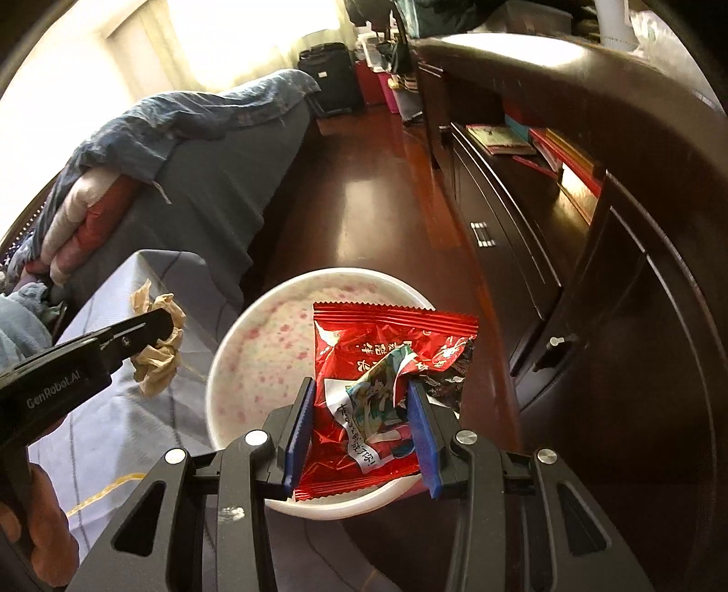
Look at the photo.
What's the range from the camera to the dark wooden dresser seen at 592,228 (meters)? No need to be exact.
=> It's about 0.18m away.
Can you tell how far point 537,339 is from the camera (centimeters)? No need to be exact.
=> 36cm from the camera.
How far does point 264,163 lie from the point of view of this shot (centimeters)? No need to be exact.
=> It's 94cm away.
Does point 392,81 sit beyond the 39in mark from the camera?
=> yes
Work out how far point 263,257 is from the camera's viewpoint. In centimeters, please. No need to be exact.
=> The depth is 104cm.
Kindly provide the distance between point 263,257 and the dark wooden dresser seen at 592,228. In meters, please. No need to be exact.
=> Somewhere around 1.05m.
